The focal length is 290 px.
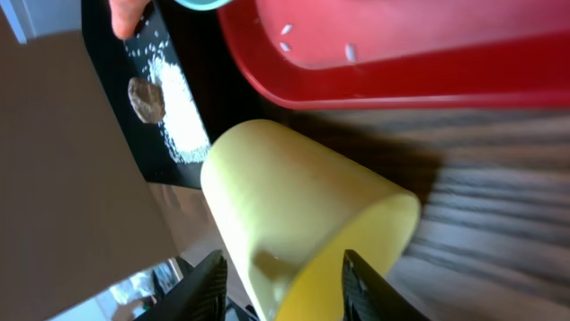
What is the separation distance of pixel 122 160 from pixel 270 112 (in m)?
0.520

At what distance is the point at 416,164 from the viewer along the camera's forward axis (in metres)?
0.113

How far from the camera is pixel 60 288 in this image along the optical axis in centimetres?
51.8

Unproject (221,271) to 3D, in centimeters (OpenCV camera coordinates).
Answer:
(-1.9, 3.4, 8.8)

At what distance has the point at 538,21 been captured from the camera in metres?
0.069

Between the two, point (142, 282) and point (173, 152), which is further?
point (142, 282)

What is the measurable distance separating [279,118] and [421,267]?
10.5cm

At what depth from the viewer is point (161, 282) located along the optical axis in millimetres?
1612

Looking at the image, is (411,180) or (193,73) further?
(193,73)

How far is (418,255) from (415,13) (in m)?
0.098

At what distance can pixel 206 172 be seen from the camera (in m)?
0.140

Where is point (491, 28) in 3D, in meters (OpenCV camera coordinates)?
(0.055, -0.035, 0.076)

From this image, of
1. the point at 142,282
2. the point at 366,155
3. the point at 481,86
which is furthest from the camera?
the point at 142,282

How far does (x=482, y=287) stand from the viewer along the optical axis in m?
0.110

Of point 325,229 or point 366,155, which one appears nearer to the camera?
point 325,229

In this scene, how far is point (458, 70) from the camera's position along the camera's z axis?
79 millimetres

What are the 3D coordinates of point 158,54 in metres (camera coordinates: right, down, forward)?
(-0.119, -0.100, 0.273)

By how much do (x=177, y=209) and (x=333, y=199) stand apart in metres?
0.443

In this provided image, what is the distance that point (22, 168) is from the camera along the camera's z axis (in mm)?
489

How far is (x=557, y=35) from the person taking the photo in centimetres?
6.7

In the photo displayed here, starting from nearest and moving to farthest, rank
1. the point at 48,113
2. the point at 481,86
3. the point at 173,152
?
the point at 481,86 < the point at 173,152 < the point at 48,113

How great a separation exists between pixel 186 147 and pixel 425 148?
253 mm

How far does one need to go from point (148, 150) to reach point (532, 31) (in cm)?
37.9
